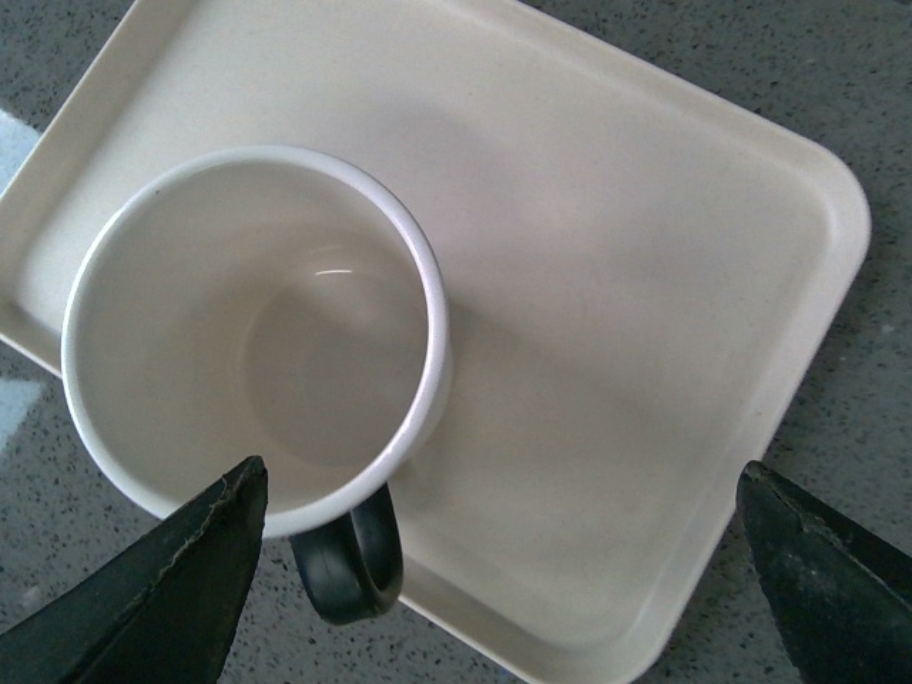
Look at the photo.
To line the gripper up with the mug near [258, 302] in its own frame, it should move 3 inches left and 1 inch down.
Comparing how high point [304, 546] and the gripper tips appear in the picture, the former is lower.
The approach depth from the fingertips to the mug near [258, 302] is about 5 inches.
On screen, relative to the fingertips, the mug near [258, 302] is higher.
